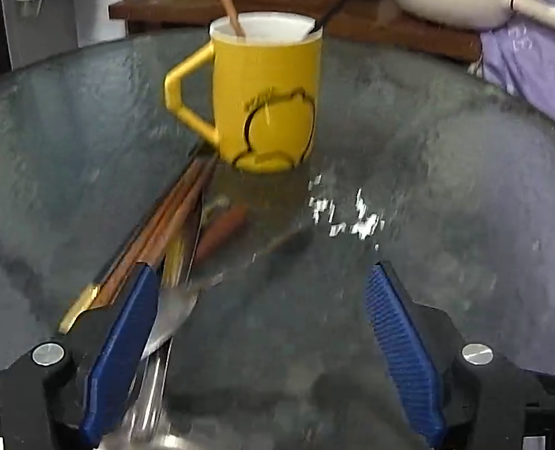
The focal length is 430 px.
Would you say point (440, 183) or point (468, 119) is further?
point (468, 119)

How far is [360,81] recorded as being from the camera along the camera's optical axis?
0.488m

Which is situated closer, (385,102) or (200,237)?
(200,237)

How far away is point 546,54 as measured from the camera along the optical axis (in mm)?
611

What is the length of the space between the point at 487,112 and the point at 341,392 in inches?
14.90

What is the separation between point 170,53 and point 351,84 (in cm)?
25.6

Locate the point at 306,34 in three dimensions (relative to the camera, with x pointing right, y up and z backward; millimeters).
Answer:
(21, 135, -288)

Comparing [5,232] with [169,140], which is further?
[169,140]

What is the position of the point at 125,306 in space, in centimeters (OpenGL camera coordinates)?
(-3.5, -2.0, -9.7)

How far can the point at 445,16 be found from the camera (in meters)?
0.683

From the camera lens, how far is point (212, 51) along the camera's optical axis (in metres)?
0.291

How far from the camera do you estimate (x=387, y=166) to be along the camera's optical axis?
34.8 centimetres

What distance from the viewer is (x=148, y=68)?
0.507m

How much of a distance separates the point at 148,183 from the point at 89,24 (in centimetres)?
86.3

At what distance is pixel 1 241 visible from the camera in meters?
0.259

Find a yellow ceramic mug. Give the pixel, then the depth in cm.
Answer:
(264, 93), 29.3 cm

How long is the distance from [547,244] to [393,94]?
0.847ft

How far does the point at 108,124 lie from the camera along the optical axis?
0.392 m
